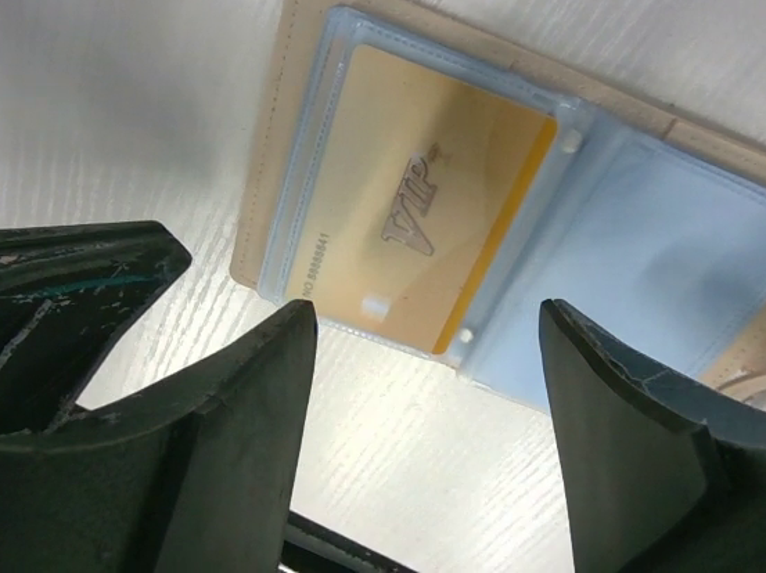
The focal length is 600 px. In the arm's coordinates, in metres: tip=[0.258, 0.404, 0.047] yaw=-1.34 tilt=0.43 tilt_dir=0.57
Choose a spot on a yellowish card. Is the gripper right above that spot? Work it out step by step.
Yellowish card: at (437, 147)
Spot straight below the gripper: (441, 254)
Gap right in the image: about -0.001 m
Gap up in the image: about 0.033 m
Image right, in the arm's axes = (cos(yaw), sin(yaw)) = (cos(-1.34), sin(-1.34)) = (0.229, -0.973)
Image up, in the arm's axes = (-sin(yaw), cos(yaw)) = (0.973, 0.229)
Move = gap right * image right + gap up * image up = -0.001 * (0.229, -0.973) + 0.033 * (0.973, 0.229) = (0.032, 0.009) m
Target = tip + move = (0.258, 0.404) + (0.032, 0.009) = (0.290, 0.413) m
Length of the move = sqrt(0.032^2 + 0.009^2) = 0.033 m
Lined up (within 0.02 m)? 0.033 >= 0.02, so no
